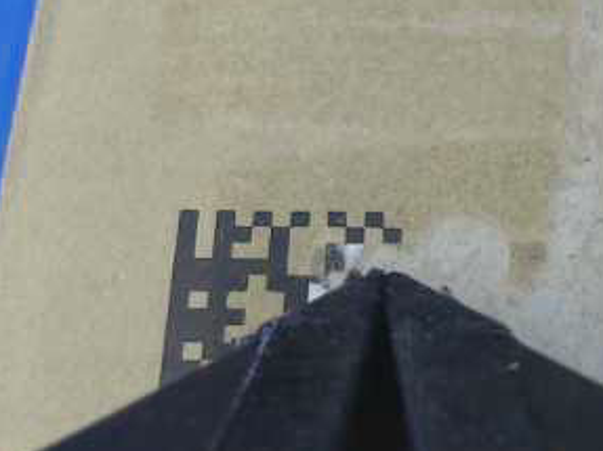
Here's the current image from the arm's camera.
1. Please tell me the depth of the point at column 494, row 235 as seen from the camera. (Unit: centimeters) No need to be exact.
The point at column 494, row 235 has a depth from the camera of 16 cm.
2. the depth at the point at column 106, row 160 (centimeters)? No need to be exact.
The point at column 106, row 160 is at a depth of 17 cm.
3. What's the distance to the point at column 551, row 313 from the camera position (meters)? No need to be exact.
The range from the camera to the point at column 551, row 313 is 0.16 m.
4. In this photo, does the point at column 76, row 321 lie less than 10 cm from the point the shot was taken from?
No
